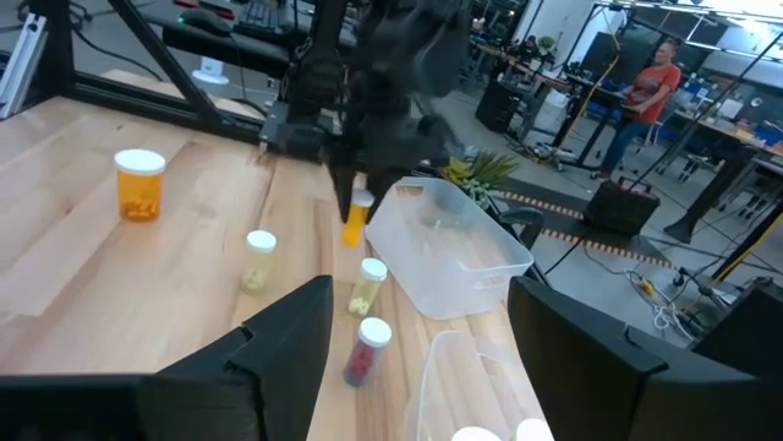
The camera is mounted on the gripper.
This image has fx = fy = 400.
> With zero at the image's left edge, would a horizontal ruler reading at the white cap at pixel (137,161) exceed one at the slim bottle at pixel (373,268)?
no
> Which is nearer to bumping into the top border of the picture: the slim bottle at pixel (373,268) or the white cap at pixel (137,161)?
the white cap
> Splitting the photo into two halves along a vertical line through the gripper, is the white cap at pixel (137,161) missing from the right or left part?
right
